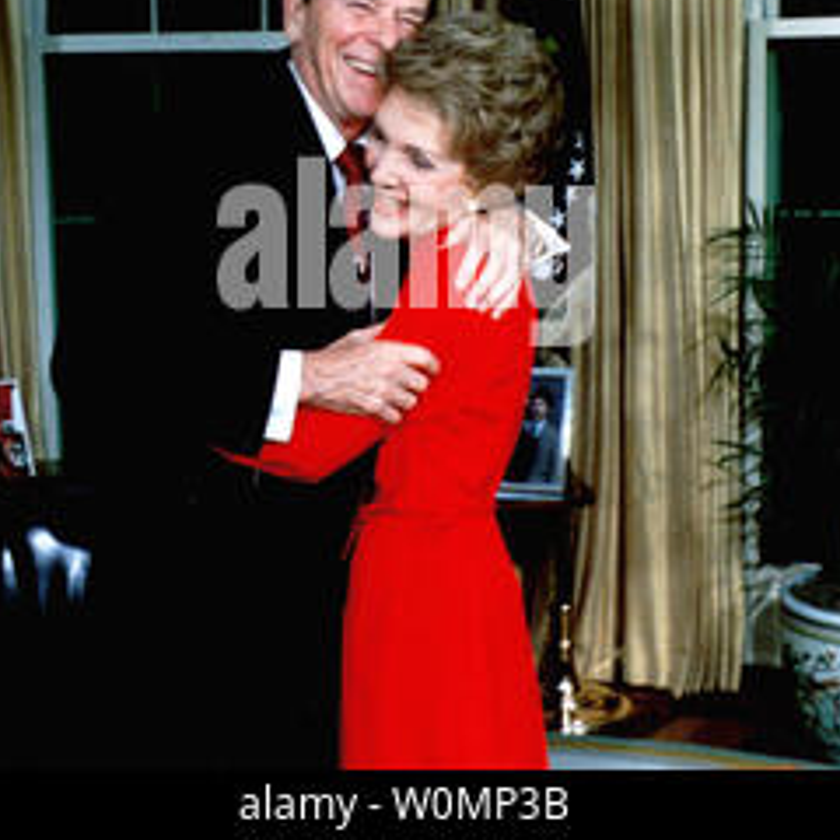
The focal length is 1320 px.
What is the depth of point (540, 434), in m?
3.262
